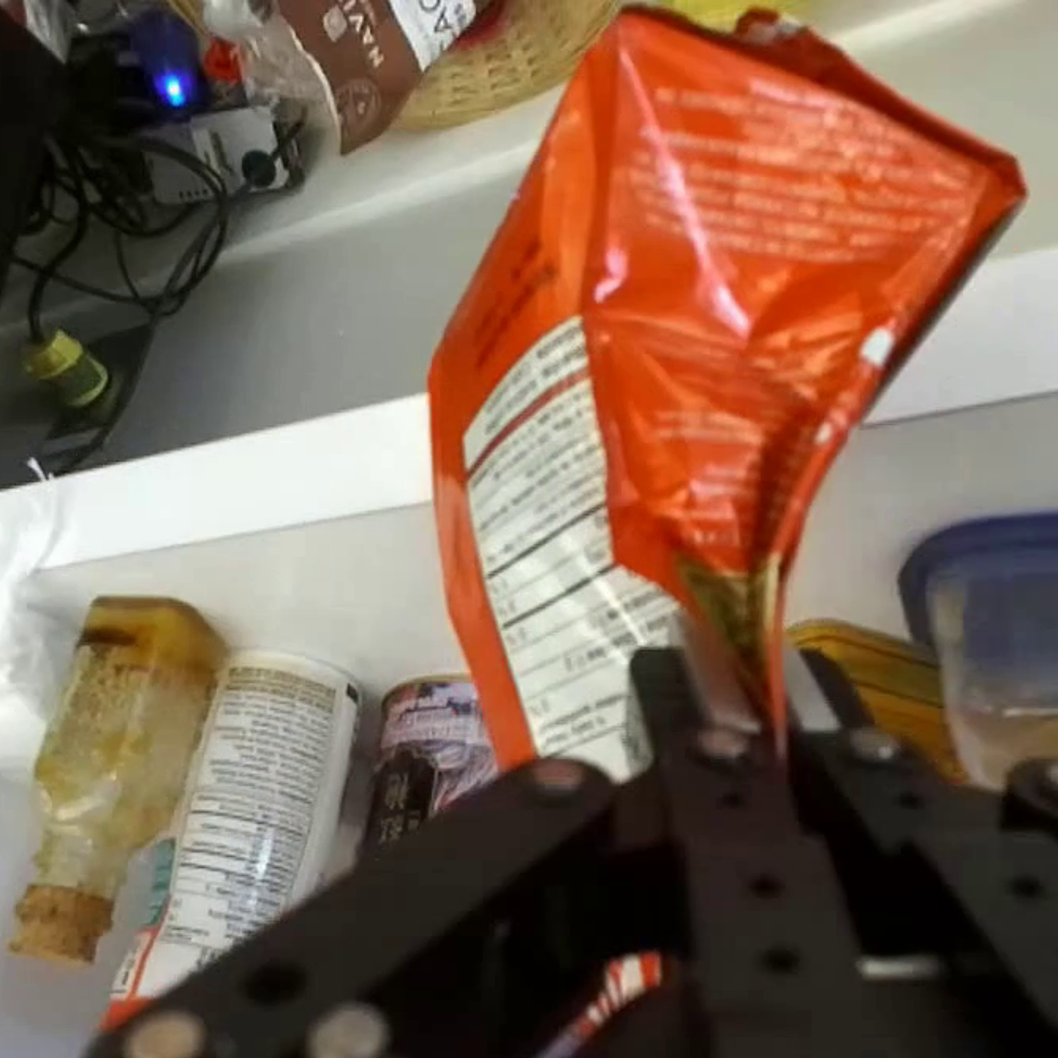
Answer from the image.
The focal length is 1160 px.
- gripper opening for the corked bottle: 5 cm
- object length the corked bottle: 12 cm
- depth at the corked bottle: 38 cm
